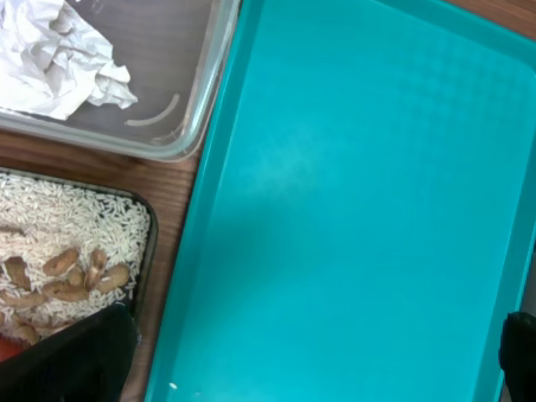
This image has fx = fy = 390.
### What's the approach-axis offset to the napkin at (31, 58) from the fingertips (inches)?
5.9 inches

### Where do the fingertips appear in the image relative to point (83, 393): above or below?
above

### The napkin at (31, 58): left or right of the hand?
left

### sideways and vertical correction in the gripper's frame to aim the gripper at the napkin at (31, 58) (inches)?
left: 6.3 inches / up: 1.7 inches

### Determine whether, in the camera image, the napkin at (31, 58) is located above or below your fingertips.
above

